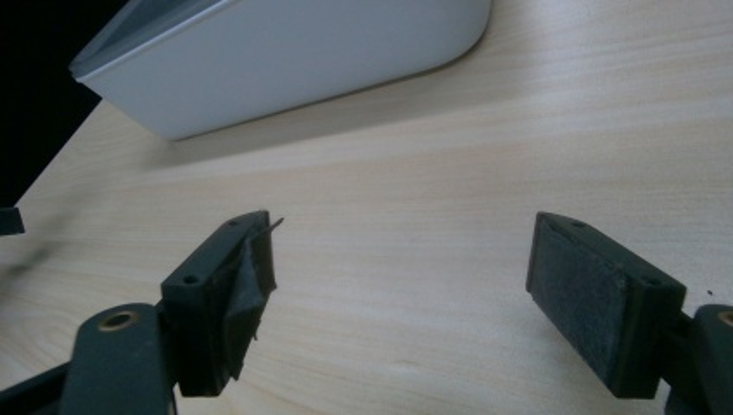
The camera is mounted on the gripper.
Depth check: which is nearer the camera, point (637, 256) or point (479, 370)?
Point (637, 256)
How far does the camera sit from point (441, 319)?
Roughly 13.9 cm
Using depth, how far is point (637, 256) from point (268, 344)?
Roughly 15.1 cm
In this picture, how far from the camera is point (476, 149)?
Roughly 17.1 cm
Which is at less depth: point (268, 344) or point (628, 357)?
Point (628, 357)
